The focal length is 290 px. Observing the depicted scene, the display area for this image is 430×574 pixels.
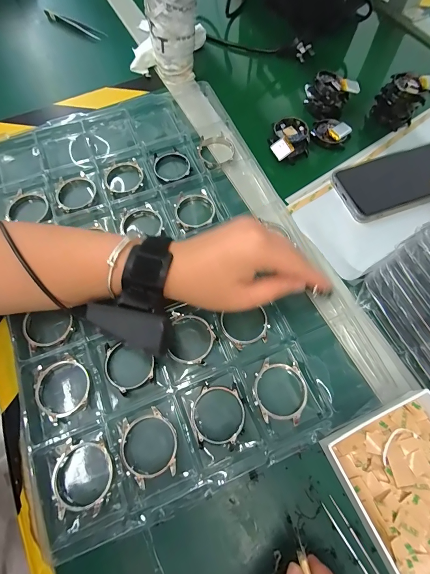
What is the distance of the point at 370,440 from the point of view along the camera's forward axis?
24.0cm

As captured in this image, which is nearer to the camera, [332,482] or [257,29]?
[332,482]

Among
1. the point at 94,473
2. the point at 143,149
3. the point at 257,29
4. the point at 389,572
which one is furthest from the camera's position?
the point at 257,29

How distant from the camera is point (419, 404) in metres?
0.254

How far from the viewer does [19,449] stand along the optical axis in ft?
0.799

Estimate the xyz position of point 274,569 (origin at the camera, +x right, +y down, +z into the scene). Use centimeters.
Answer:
(4.3, 20.4, 21.1)

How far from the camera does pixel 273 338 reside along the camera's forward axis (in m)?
0.282

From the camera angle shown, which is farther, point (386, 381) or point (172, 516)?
point (386, 381)

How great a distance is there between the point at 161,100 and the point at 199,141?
8.5 centimetres

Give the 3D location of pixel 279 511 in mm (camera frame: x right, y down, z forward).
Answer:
(51, 177, 230)

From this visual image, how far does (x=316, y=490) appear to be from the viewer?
0.234 m

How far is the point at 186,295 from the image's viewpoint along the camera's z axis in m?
0.229

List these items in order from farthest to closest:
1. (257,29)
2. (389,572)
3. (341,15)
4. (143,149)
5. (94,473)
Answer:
1. (257,29)
2. (341,15)
3. (143,149)
4. (94,473)
5. (389,572)

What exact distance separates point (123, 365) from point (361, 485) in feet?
0.731

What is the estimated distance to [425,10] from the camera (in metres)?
0.514

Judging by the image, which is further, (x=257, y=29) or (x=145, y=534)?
(x=257, y=29)

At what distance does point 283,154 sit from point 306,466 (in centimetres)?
33.6

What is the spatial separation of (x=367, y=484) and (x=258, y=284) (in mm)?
178

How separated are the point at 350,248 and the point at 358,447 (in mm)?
204

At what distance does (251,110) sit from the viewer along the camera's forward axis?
66.8 cm

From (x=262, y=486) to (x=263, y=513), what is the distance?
1.9 centimetres

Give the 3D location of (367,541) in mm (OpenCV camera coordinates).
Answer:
(116, 193, 220)

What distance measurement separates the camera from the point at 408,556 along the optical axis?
0.686ft
